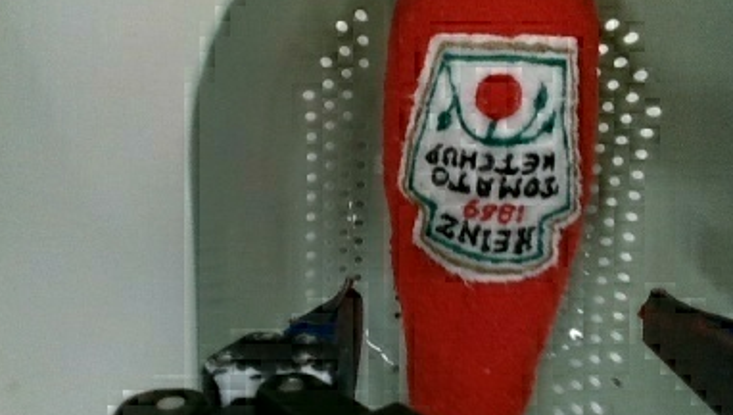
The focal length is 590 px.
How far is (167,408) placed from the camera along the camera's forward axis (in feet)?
0.315

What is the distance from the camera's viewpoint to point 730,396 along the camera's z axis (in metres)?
0.129

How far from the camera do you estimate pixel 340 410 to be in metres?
0.095

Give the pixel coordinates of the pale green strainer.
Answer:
[258, 166]

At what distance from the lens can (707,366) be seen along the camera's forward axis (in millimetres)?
138

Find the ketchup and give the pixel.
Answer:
[488, 196]
